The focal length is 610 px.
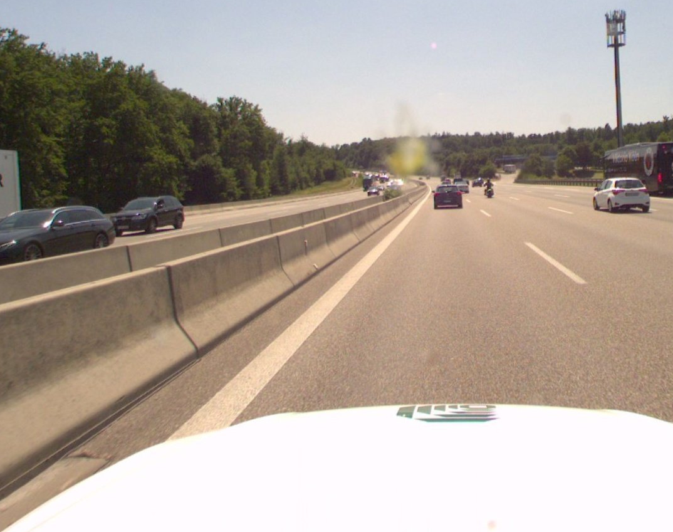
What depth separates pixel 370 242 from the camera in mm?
17858

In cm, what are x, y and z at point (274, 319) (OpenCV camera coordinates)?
(-67, 59, 776)

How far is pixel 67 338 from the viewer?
4.33 m

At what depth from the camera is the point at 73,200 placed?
275 feet

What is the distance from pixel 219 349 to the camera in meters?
6.19

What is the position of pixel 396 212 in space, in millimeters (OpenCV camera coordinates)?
(3247, -2683, 30628)

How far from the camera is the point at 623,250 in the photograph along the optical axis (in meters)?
12.7

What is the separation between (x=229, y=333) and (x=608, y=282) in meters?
5.82

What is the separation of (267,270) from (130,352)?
3.60 metres

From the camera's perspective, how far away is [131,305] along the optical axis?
5.11m

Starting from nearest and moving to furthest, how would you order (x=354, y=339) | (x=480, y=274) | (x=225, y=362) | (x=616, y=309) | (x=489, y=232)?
(x=225, y=362) < (x=354, y=339) < (x=616, y=309) < (x=480, y=274) < (x=489, y=232)

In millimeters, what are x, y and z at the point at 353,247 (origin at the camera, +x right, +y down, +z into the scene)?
(513, -477, 15063)

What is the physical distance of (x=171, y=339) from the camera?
223 inches

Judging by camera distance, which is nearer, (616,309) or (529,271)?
(616,309)

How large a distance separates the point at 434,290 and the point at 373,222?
11.6 metres

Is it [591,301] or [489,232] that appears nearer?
[591,301]

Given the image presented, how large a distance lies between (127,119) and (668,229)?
77446 millimetres

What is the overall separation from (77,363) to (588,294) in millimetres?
6371

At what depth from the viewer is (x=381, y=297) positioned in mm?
8850

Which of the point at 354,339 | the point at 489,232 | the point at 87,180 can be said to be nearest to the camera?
the point at 354,339

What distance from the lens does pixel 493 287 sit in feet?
30.2

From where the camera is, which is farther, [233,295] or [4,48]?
[4,48]

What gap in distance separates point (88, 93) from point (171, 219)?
196 ft
